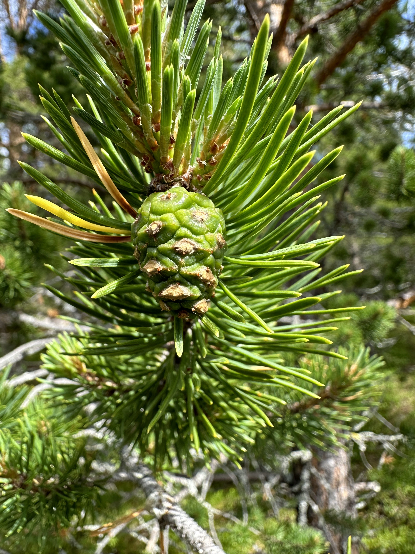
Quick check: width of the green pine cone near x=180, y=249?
25 millimeters.
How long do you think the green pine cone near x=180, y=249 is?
35 millimeters.
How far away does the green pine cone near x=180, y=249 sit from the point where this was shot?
101 millimeters.
